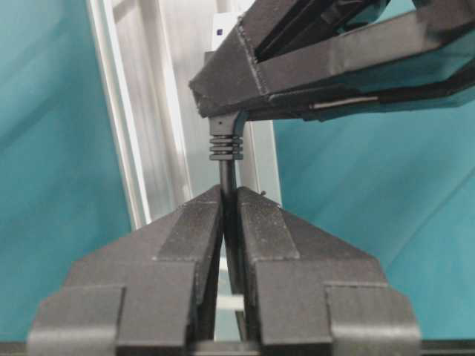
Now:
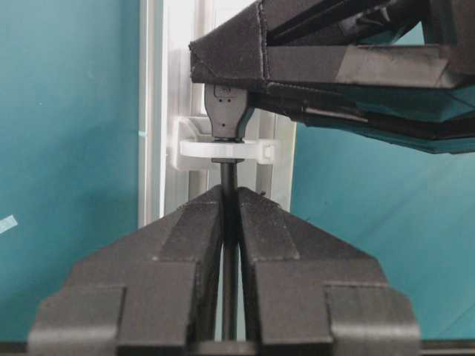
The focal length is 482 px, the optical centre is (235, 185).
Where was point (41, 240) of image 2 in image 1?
out of view
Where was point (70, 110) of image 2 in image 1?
out of view
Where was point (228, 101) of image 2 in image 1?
moved
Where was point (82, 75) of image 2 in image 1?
out of view
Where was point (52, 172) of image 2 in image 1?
out of view
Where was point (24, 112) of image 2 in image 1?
out of view
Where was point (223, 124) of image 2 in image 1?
moved
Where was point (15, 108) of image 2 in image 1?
out of view
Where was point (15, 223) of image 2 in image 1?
out of view
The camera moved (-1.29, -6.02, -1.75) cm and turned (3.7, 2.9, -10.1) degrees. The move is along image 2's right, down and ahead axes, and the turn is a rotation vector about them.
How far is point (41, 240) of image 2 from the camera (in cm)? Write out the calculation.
Match in image 1: out of view, so can't triangulate
Depth by eye ≈ 18.4 cm
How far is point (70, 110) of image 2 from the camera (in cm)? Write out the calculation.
Match in image 1: out of view, so can't triangulate
Depth by eye ≈ 17.9 cm
